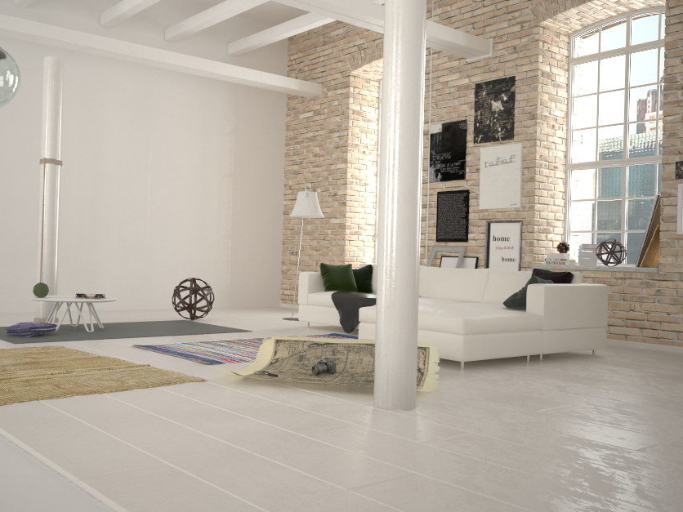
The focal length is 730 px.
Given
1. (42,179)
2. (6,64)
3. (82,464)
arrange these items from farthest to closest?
1. (42,179)
2. (6,64)
3. (82,464)

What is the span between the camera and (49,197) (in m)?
8.13

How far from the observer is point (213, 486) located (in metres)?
2.63

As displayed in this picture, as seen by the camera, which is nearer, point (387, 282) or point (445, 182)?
point (387, 282)

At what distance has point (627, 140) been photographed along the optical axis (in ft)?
29.3

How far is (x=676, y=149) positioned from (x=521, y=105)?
6.30 feet

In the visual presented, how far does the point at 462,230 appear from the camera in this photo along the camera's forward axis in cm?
972

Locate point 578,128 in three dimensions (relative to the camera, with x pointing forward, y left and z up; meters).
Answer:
(9.38, -2.90, 1.57)

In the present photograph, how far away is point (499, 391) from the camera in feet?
16.2

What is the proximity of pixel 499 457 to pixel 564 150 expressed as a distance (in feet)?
22.4

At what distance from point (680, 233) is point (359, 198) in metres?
4.91

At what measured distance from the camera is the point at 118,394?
4.18 m

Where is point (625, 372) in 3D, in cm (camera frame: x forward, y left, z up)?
(612, -224, -93)

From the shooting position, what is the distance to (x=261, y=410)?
156 inches

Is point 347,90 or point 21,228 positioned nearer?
point 21,228

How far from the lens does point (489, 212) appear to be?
373 inches

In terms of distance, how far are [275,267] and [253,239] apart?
2.18 feet

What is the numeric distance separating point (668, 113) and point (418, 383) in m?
4.62

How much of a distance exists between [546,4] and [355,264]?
4.58 meters

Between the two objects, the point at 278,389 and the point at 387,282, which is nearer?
the point at 387,282

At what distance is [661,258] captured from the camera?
7.93 m

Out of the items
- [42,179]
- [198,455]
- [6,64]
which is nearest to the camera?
[198,455]

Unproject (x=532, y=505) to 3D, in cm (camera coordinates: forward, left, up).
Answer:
(264, -66, -87)
